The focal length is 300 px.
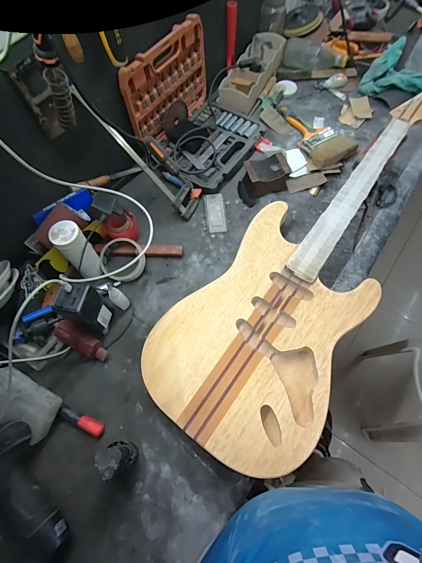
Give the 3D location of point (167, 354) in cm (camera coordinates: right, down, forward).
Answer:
(-7.5, 12.8, 53.0)

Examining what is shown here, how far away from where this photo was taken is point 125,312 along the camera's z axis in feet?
1.966

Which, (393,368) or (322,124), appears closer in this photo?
(322,124)

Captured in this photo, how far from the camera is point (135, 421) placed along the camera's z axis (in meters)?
0.518

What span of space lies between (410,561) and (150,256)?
1.884 feet

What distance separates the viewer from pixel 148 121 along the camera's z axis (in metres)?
0.690

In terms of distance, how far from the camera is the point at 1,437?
444 millimetres

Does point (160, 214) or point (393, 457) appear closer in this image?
point (160, 214)

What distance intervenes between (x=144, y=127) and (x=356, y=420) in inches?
48.40

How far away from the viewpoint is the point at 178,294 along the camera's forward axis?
61.4 centimetres

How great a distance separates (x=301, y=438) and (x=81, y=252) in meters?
0.471

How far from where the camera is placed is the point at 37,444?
49.1 cm

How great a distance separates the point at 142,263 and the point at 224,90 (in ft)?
1.665

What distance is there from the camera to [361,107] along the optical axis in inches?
31.70

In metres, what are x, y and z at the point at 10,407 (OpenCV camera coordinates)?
(-0.326, 0.205, 0.496)

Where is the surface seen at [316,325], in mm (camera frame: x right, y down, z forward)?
(181, 76, 522)

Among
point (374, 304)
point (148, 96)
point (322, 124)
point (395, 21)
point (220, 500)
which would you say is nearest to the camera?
point (220, 500)

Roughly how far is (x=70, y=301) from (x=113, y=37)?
42.3 cm

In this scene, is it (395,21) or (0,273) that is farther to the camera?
(395,21)

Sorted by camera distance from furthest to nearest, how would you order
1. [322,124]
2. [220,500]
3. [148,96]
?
1. [322,124]
2. [148,96]
3. [220,500]

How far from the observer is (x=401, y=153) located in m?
0.742

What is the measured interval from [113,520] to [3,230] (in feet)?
1.738

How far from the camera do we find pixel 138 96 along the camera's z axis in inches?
24.76
